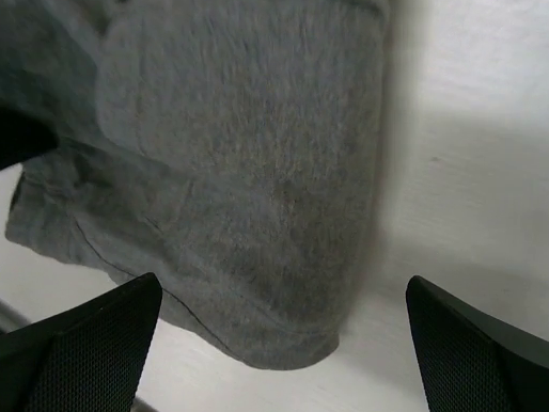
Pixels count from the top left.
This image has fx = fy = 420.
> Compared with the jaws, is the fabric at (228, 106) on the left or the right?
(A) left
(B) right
(A) left
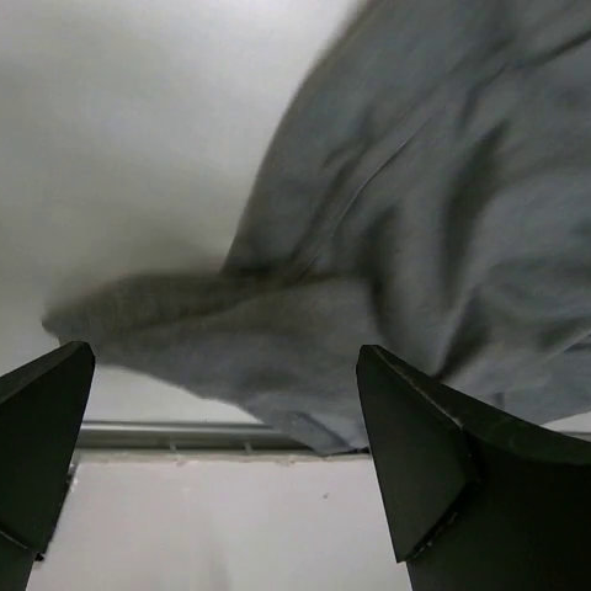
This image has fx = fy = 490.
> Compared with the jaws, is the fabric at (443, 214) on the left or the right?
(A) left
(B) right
(B) right
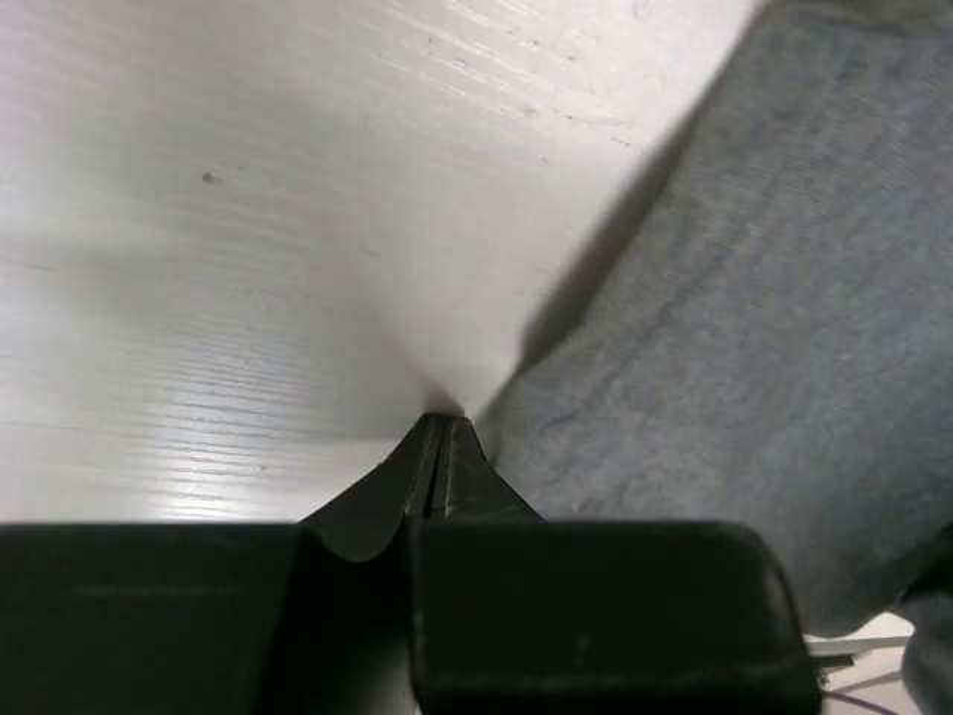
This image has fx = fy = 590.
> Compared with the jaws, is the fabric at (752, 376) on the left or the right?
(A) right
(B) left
(A) right
